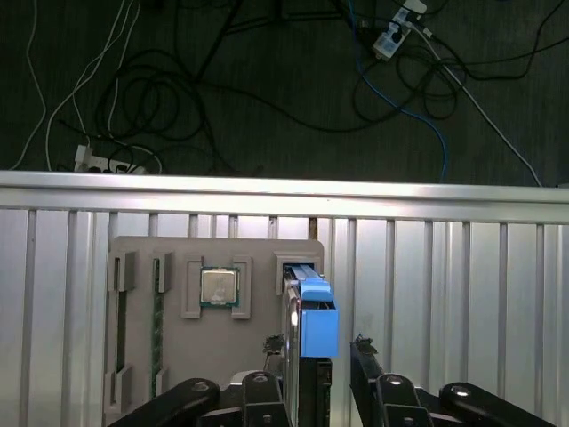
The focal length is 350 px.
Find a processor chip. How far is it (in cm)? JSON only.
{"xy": [220, 282], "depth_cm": 33.2}
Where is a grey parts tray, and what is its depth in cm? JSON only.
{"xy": [169, 337], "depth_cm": 34.1}
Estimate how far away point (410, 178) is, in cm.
120.8
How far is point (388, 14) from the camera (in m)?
1.194
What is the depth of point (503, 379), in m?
0.359
